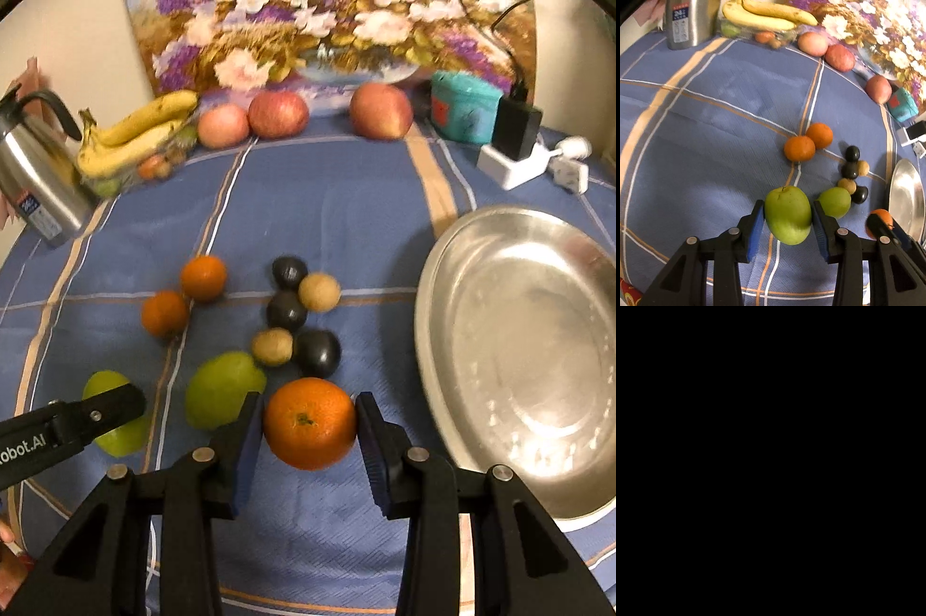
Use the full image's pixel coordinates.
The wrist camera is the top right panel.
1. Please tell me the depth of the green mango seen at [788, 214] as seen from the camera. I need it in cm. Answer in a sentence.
Seen from the camera, the green mango seen at [788, 214] lies at a depth of 9.4 cm.
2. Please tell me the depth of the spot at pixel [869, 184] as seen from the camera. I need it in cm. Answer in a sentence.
Seen from the camera, the spot at pixel [869, 184] lies at a depth of 20.2 cm.
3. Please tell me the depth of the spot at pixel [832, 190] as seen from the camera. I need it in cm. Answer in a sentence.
Seen from the camera, the spot at pixel [832, 190] lies at a depth of 15.6 cm.
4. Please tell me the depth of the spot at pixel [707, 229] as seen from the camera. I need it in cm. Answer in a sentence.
Seen from the camera, the spot at pixel [707, 229] lies at a depth of 12.7 cm.
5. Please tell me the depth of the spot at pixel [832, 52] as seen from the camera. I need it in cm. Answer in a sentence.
Seen from the camera, the spot at pixel [832, 52] lies at a depth of 26.5 cm.
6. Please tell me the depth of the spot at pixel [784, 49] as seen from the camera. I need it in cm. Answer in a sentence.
Seen from the camera, the spot at pixel [784, 49] lies at a depth of 26.7 cm.
